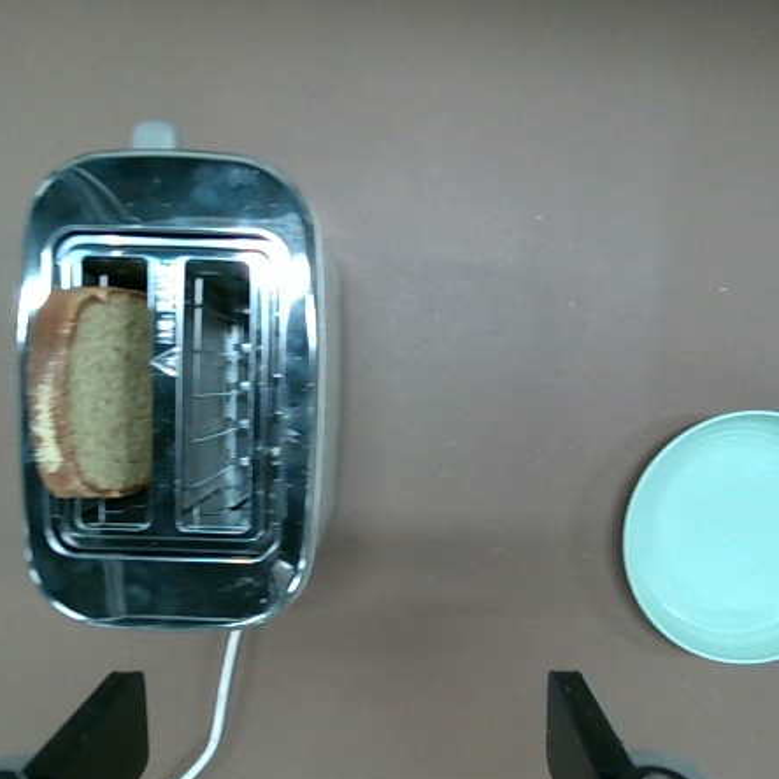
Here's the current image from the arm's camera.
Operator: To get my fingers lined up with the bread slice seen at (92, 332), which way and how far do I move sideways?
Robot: Left by 13.1 cm
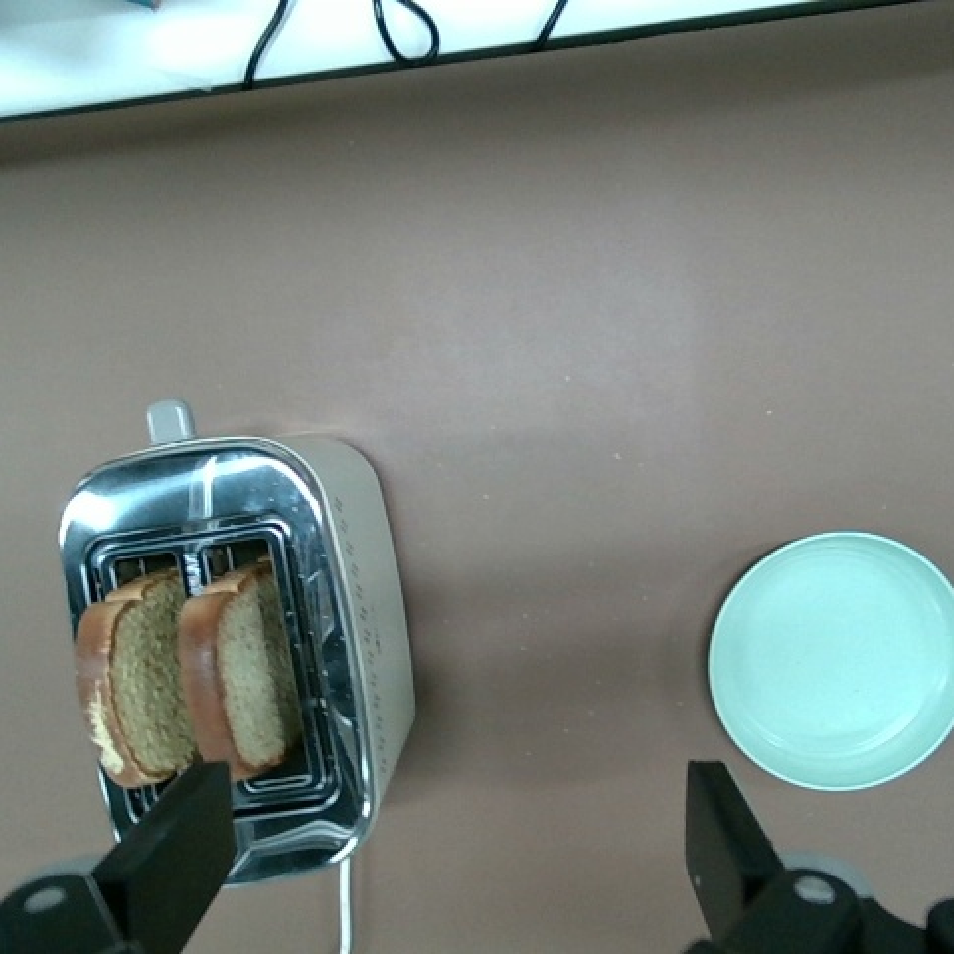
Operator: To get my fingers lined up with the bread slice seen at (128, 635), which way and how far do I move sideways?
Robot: Left by 18.7 cm
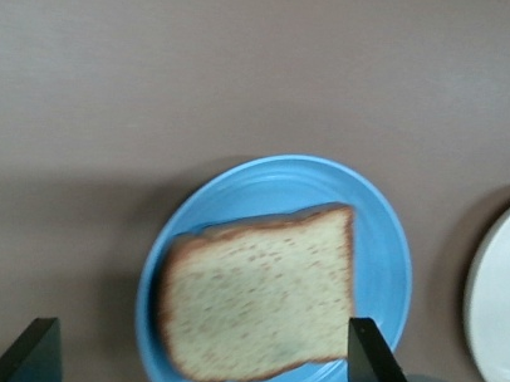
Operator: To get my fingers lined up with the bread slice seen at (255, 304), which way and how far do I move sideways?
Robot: Right by 2.3 cm
